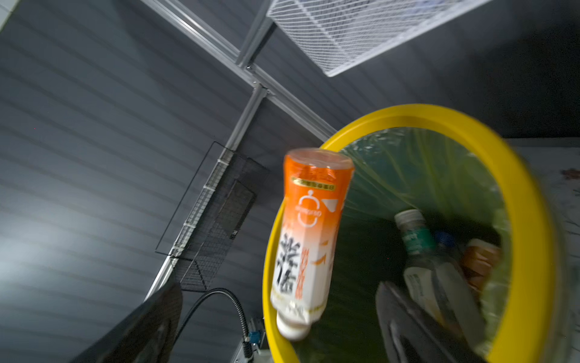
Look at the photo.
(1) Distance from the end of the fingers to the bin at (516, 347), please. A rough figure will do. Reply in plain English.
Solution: About 109 mm from the bin at (516, 347).
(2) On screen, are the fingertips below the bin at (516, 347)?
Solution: No.
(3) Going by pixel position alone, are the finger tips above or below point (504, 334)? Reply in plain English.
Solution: In the image, the finger tips are above point (504, 334).
